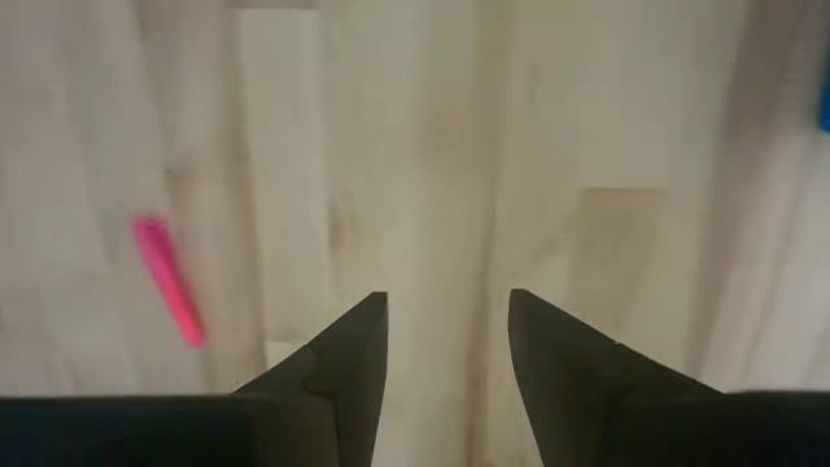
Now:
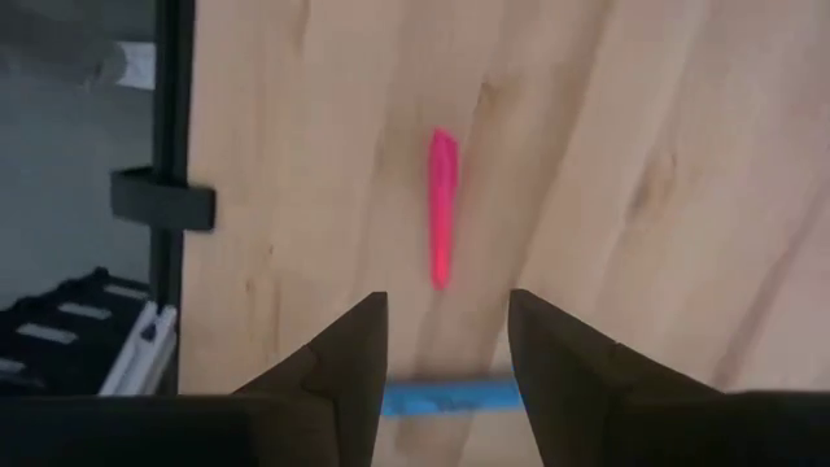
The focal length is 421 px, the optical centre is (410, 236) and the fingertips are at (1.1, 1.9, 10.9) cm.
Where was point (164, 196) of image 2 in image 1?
out of view
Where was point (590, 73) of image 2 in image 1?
[248, 138]
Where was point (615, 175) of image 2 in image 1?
[306, 218]
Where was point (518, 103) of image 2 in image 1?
[200, 177]
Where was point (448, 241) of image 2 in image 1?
[186, 306]
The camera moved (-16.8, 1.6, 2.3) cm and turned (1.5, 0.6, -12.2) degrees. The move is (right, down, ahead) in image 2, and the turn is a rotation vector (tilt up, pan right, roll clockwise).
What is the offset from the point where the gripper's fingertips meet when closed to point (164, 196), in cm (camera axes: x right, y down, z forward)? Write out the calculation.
In image 1: out of view, so can't triangulate
Estimated depth ≈ 23.4 cm
Right of the camera = (x - centre x) * depth / focal length = (164 - 410) * 23.4 / 421 = -13.7 cm
Down from the camera = (y - centre y) * depth / focal length = (196 - 236) * 23.4 / 421 = -2.2 cm
From the fingertips = (right, down, depth) - fingertips = (-13.7, -2.2, 23.4) - (1.1, 1.9, 10.9) = (-14.8, -4.1, 12.5) cm
If I closed now, would that point be between the fingertips? no
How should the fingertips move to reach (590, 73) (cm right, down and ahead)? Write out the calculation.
In image 1: (248, 138)
Lens distortion: small
Corrected for the turn = (248, 138) rotated by (-1.5, -0.6, 12.2) degrees = (267, 117)
Parallax in x = 267 - 590 = -323 px
Pixels from centre = 267 - 410 = -143 px
Depth = (focal length * move right - pixels from centre * move ahead) / parallax = (421 * (-16.8) - (-143) * 2.3) / (-323) = (-7072.8 - (-328.9)) / (-323) = -6743.9 / (-323) = 20.9 cm
Right of the camera = (x - centre x) * depth / focal length = (590 - 410) * 20.9 / 421 = 8.9 cm
Down from the camera = (y - centre y) * depth / focal length = (73 - 236) * 20.9 / 421 = -8.1 cm
From the fingertips = (right, down, depth) - fingertips = (8.9, -8.1, 20.9) - (1.1, 1.9, 10.9) = (7.8, -10.0, 10.0) cm
If I closed now, would that point be between the fingertips? no
